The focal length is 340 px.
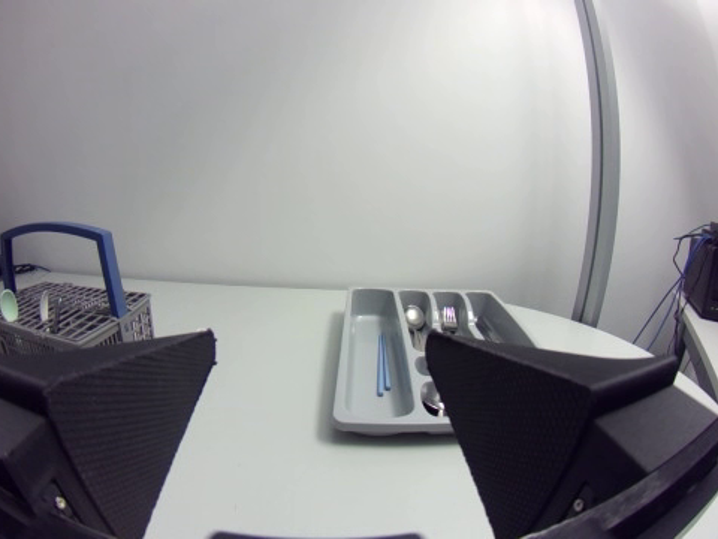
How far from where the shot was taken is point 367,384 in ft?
1.393

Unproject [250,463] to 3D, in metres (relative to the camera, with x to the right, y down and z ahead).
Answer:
(-0.097, 0.185, 0.272)

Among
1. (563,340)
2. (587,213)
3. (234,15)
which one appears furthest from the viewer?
(587,213)

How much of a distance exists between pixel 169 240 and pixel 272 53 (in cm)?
52.7

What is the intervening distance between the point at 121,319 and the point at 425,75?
766 millimetres

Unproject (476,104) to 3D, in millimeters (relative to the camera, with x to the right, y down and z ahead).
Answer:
(293, -392, 720)

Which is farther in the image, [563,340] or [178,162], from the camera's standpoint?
[178,162]

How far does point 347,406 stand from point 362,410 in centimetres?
2.3

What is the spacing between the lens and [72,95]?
0.614 metres

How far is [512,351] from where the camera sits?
81mm

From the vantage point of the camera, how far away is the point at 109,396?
0.170 feet

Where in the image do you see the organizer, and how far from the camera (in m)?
(361, 404), 0.381 m

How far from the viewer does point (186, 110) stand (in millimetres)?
674

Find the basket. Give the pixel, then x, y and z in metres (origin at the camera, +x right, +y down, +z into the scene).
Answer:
(41,328), at (-0.317, 0.067, 0.228)

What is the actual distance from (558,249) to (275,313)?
2.493 ft

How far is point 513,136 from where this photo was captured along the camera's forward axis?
747mm

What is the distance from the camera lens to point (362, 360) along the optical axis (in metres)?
0.486

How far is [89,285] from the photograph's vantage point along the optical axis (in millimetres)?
680

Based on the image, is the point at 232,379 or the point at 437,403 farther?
the point at 232,379
